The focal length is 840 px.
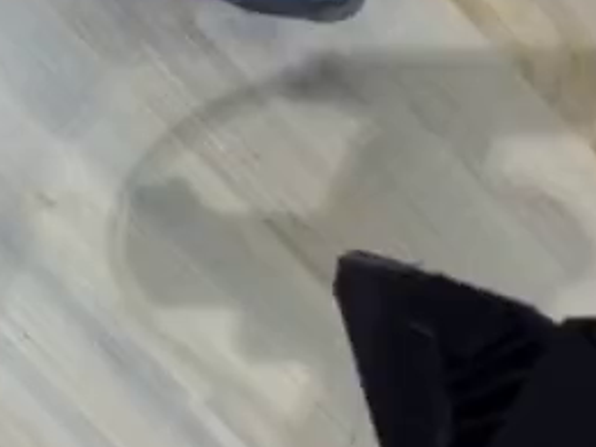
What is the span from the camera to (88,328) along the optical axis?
1.451 feet

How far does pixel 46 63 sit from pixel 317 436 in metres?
0.242

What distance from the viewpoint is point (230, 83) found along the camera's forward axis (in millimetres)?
417

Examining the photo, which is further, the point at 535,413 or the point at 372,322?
the point at 372,322

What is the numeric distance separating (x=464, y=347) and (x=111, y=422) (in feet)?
1.146

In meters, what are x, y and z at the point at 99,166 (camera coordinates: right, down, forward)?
(-0.102, -0.030, 0.425)

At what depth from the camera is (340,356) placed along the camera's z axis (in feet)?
1.460

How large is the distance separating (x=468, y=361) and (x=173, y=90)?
12.04 inches

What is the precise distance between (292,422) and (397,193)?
13.3 cm

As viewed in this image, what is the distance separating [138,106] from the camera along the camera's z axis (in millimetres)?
419

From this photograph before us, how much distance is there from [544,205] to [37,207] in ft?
0.827

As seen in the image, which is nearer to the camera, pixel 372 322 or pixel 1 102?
pixel 372 322

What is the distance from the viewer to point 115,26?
0.411 m

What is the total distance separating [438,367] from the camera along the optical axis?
13.8cm

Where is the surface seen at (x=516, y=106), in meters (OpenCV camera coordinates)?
(0.100, -0.055, 0.420)

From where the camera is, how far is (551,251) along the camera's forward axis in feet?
1.425

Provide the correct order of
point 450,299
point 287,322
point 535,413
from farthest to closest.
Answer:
point 287,322 → point 450,299 → point 535,413

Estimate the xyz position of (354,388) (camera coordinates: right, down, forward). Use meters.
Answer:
(0.028, 0.086, 0.449)

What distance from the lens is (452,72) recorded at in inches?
16.41

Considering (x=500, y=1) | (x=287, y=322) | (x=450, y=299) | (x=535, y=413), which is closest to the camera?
(x=535, y=413)

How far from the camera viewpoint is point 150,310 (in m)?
0.440

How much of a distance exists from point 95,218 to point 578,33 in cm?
24.7
